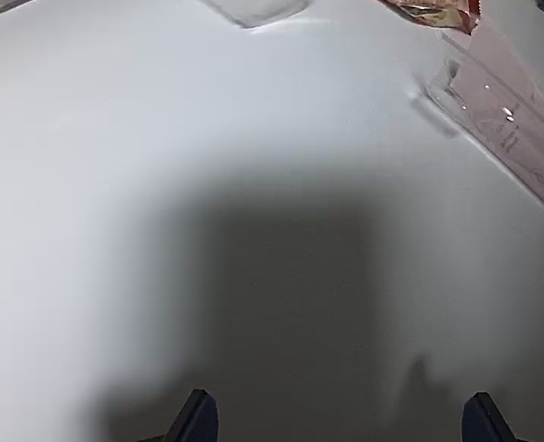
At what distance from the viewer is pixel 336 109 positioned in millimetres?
219

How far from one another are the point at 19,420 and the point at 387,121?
20.4 cm

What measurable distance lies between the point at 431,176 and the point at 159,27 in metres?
0.167

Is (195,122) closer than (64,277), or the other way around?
(64,277)

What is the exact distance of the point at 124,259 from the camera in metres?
0.170

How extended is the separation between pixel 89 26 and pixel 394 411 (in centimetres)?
25.1

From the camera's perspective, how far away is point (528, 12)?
308mm

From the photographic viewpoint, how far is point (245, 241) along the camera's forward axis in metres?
0.178

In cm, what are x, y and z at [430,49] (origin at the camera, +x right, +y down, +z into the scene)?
(9.1, -10.6, 25.5)

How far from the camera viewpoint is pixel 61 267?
166 millimetres

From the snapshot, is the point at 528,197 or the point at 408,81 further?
the point at 408,81

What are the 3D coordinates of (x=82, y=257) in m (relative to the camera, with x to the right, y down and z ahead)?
(-0.073, 0.012, 0.169)

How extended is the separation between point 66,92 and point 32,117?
0.021 metres

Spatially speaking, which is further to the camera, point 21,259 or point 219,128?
point 219,128

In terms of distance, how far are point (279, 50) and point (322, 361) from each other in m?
0.162

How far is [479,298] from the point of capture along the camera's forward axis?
17.5 cm

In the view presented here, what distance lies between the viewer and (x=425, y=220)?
0.192 meters

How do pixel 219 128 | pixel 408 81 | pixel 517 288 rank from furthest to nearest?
pixel 408 81, pixel 219 128, pixel 517 288

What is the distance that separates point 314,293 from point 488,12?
26.1cm

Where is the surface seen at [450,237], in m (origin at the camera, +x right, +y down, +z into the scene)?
(0.075, 0.006, 0.188)

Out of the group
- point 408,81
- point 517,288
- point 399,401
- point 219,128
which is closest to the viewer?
point 399,401

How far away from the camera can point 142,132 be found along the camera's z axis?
201mm

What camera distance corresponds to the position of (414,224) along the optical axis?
7.46 inches
